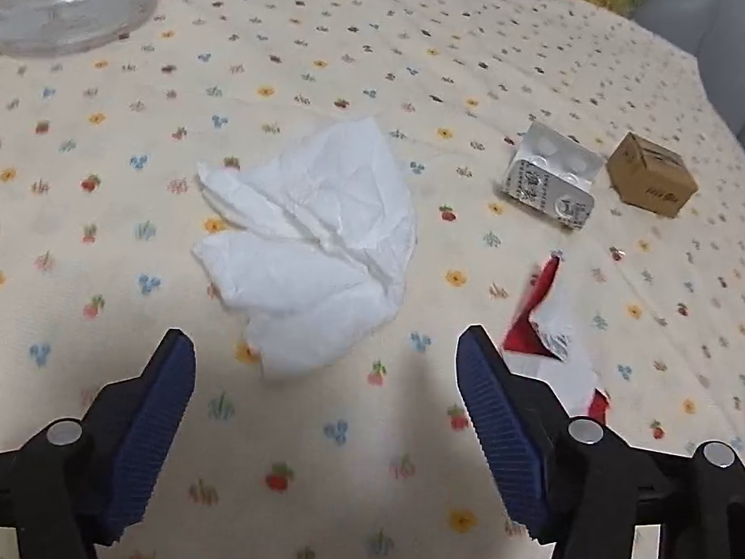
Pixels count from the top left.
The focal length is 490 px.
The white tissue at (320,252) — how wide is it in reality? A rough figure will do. 3 inches
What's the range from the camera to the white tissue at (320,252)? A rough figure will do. 6 inches
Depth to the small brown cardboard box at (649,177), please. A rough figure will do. 9 inches
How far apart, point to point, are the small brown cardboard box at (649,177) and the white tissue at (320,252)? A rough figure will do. 7 inches
